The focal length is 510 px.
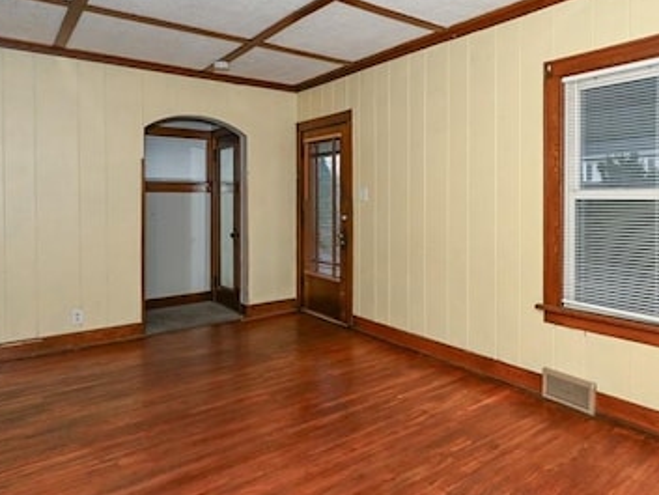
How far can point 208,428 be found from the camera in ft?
10.6

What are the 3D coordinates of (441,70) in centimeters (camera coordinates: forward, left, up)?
(403, -93, 147)

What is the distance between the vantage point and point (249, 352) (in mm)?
4715

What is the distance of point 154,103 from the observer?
525 cm

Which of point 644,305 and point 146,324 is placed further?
point 146,324

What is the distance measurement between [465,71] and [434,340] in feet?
7.27

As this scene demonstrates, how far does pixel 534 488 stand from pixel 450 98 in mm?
2811

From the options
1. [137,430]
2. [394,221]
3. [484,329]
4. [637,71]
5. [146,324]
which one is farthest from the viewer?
[146,324]

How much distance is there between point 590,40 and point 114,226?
4403 millimetres

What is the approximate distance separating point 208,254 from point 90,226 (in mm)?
2118

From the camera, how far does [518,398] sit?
3398mm

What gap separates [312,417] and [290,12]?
8.97 ft

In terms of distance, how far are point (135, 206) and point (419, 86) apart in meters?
2.99

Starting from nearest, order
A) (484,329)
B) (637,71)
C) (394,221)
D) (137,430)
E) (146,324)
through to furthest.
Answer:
(637,71) < (137,430) < (484,329) < (394,221) < (146,324)

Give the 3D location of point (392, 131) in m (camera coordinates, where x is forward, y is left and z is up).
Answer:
(4.62, -0.60, 1.08)

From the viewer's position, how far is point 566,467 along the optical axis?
8.36ft

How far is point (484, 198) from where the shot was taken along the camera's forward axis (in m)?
3.75

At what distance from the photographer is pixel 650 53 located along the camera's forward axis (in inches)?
104

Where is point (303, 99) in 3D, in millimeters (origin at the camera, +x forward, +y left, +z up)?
(5973, 282, 1750)

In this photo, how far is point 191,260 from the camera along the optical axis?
6988 millimetres

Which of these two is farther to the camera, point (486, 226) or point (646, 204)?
point (486, 226)

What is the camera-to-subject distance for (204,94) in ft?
18.1

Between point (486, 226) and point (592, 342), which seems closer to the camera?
point (592, 342)
